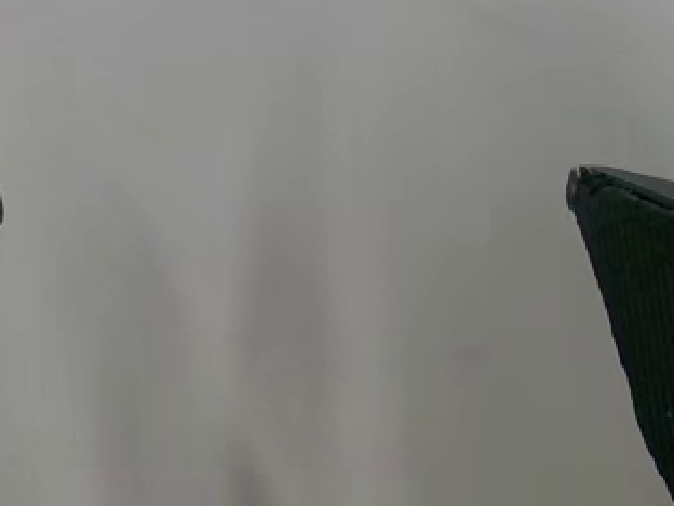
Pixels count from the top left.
Do you think the spot at (394, 431) or the spot at (292, 236) is closer to the camera? Reply in plain English.
=> When the spot at (394, 431) and the spot at (292, 236) are compared by distance to the camera, the closer is the spot at (394, 431).
Do you think the spot at (331, 232) or the spot at (113, 504) is closer to the camera? Reply in plain English.
=> When the spot at (331, 232) and the spot at (113, 504) are compared by distance to the camera, the closer is the spot at (113, 504).
Tell me the distance from the viewpoint to the spot at (368, 247). Answer in centimeters. Reply in plain English.
=> The camera depth at the spot at (368, 247) is 21.3 cm.
Quick one: depth of the spot at (178, 351) (centimeters)? Reply in plain English.
=> From the viewpoint of this photo, the spot at (178, 351) is 18.8 cm away.
What's the depth to the spot at (160, 262) (centimeters)? Reply in plain English.
=> Along the camera's viewing axis, the spot at (160, 262) is 20.3 cm out.
Using depth, how far is the spot at (368, 247) from the spot at (394, 431) (centimeters)? Reply in plain English.
=> Between the spot at (368, 247) and the spot at (394, 431), the distance is 4.9 cm.
